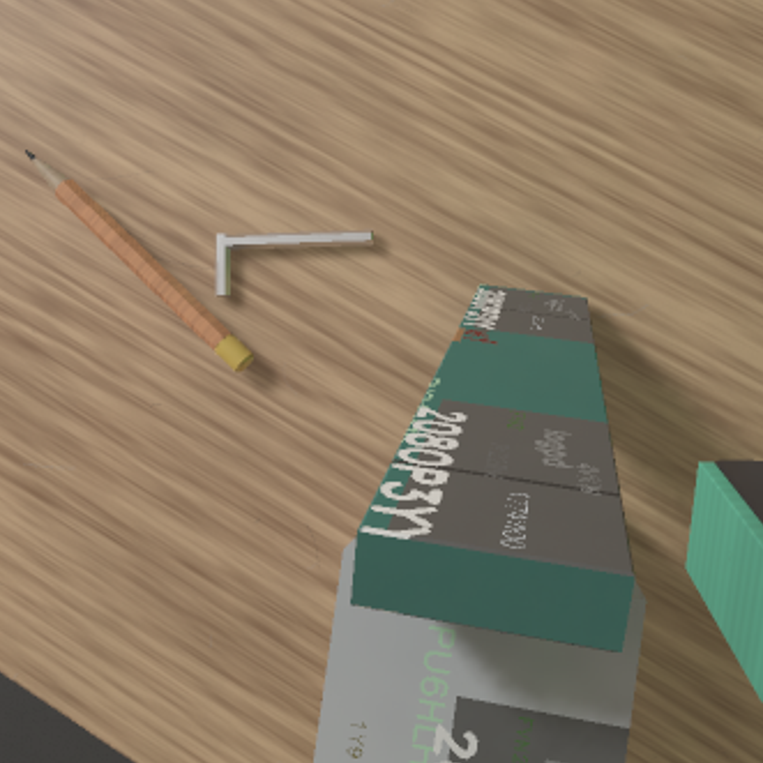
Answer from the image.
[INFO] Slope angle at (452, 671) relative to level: 0 deg
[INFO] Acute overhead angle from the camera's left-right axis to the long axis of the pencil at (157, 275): 43 deg
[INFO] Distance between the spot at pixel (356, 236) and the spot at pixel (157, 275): 8 cm
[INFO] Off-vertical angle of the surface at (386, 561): 74 deg
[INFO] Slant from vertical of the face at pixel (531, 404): 16 deg
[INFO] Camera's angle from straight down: 9 deg
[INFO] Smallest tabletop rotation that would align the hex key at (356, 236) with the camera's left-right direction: 1 deg
